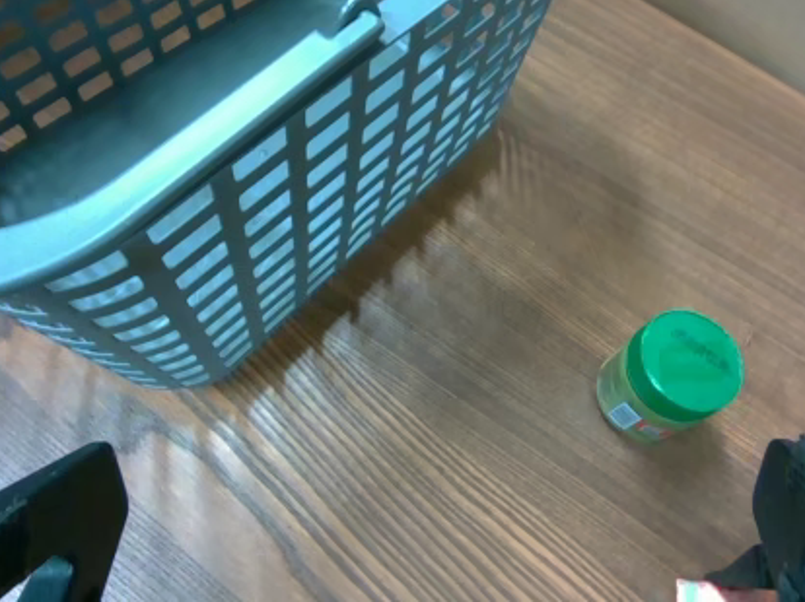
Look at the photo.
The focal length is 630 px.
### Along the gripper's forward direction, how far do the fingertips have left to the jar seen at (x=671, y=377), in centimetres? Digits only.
23.4

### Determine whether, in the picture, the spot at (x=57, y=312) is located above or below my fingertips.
above

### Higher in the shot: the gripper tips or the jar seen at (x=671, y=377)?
the jar seen at (x=671, y=377)

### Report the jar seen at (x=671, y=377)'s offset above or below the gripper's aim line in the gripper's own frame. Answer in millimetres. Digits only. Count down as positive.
159

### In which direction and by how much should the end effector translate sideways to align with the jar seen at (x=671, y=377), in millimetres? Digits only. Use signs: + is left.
-136

